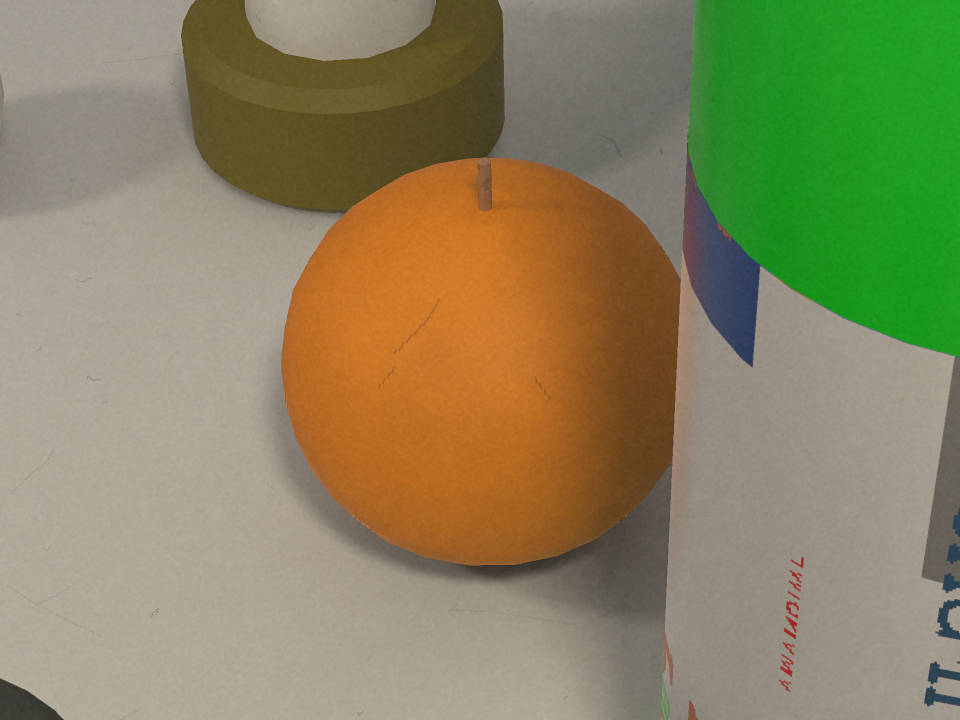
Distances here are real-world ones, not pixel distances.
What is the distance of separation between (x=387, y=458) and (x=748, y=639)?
117 mm

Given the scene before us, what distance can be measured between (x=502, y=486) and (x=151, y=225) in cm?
16.4

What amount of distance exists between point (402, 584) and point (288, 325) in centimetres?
5.7

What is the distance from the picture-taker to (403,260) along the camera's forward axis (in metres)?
0.400

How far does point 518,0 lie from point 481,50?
0.084 metres

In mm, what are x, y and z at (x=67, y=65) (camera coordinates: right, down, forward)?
(-108, -77, 583)

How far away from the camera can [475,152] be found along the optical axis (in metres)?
0.534

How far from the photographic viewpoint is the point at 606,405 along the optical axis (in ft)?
1.303

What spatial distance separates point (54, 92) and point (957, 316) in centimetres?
37.3

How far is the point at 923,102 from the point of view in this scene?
0.751 ft

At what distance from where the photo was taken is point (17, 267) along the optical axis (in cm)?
51.7

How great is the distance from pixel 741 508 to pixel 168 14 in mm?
355

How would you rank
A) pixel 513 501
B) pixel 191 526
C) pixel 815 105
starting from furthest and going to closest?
pixel 191 526 > pixel 513 501 > pixel 815 105

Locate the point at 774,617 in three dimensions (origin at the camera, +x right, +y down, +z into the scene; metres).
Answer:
(0.038, 0.034, 0.290)

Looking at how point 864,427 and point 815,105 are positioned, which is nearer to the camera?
point 815,105

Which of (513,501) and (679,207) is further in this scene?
(679,207)

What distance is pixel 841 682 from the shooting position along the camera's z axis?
0.287 m

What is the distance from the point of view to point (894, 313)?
247 mm

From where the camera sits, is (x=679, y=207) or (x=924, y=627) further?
(x=679, y=207)

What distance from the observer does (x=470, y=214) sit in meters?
0.405

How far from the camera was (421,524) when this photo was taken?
40.7 centimetres

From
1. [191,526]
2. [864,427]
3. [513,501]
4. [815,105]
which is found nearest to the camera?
[815,105]

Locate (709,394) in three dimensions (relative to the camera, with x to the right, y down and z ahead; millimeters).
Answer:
(29, 4, 283)
